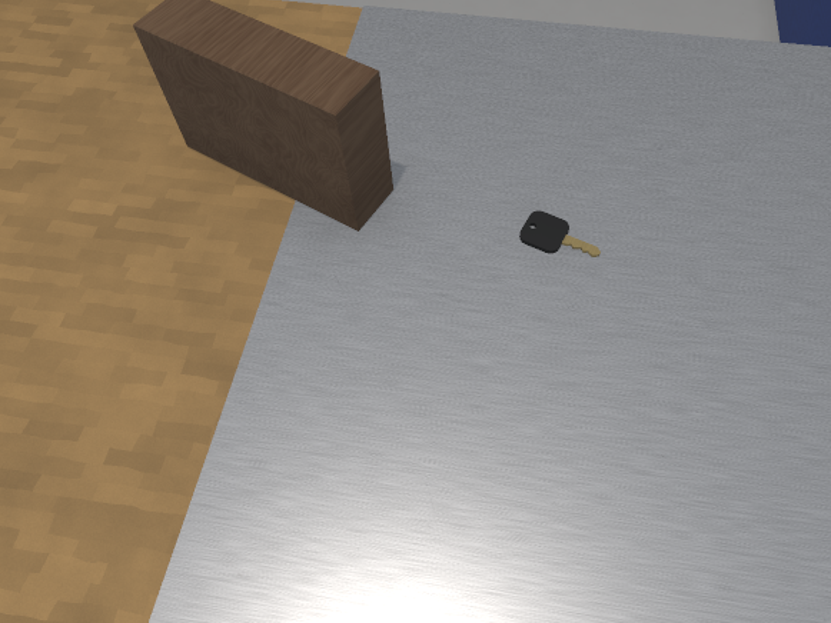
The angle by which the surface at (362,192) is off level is 90°.
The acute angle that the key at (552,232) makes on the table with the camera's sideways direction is 30°.
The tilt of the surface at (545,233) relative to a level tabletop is 0°.
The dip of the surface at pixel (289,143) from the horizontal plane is 90°.
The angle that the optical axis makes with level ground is 59°.
